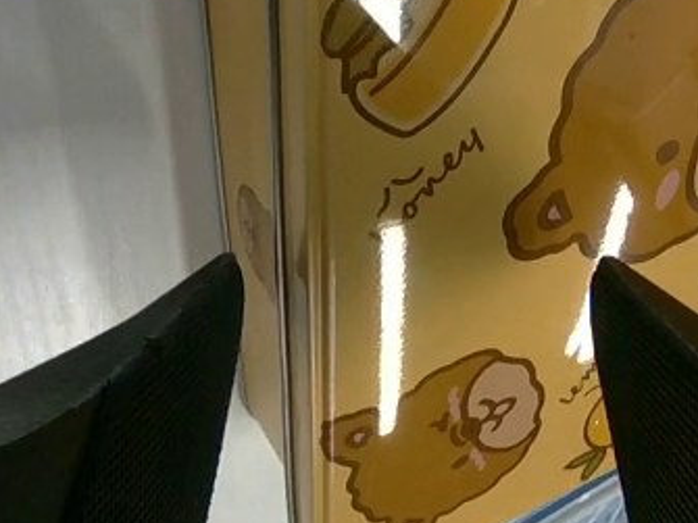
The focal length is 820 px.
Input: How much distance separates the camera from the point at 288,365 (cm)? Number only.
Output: 16.0
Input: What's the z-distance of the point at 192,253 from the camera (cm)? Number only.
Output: 19.5
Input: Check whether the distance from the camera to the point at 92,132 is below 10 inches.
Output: yes
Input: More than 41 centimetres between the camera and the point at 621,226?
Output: no
